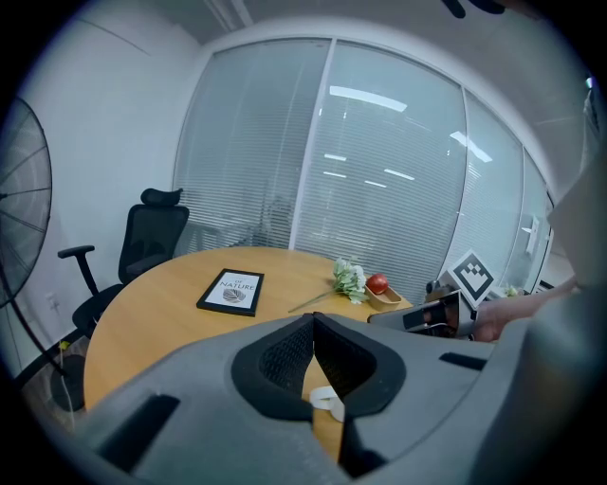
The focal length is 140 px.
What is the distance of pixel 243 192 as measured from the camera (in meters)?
0.85

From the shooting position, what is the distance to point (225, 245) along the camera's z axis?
956 millimetres

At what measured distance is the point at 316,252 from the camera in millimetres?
873

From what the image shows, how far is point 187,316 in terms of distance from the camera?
25.2 centimetres

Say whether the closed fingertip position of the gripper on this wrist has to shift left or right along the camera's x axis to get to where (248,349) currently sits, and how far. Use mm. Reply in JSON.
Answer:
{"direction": "left", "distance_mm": 35}

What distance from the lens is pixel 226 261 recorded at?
543 mm

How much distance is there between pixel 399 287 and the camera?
0.88 m

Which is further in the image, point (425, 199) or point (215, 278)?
point (425, 199)

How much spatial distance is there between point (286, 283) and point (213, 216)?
2.593 ft

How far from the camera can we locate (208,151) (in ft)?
2.59

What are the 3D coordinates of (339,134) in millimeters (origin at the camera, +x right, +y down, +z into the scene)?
(184, -613, 694)

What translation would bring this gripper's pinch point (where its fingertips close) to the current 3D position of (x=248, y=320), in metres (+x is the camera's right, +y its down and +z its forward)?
(-0.145, 0.133, 0.193)

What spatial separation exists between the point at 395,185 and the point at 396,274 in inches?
22.43

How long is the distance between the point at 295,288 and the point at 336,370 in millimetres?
416

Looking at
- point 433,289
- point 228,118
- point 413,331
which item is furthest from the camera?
point 228,118

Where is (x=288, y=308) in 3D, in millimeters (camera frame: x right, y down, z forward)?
(-50, 184, 377)

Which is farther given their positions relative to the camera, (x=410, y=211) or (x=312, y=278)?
(x=410, y=211)

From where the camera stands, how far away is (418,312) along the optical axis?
0.15 metres

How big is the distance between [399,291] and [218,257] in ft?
3.69

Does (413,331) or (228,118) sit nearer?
(413,331)

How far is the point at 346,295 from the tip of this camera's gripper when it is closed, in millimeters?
424

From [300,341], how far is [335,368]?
1.16 inches

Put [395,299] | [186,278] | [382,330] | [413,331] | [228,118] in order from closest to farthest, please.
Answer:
[382,330] → [413,331] → [186,278] → [395,299] → [228,118]

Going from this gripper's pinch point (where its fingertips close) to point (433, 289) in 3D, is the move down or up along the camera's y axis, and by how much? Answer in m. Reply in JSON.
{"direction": "down", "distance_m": 0.023}

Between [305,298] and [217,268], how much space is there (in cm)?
34.2

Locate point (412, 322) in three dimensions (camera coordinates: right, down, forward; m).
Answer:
(0.137, 0.104, 0.148)

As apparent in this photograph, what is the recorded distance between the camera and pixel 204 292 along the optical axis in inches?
13.65
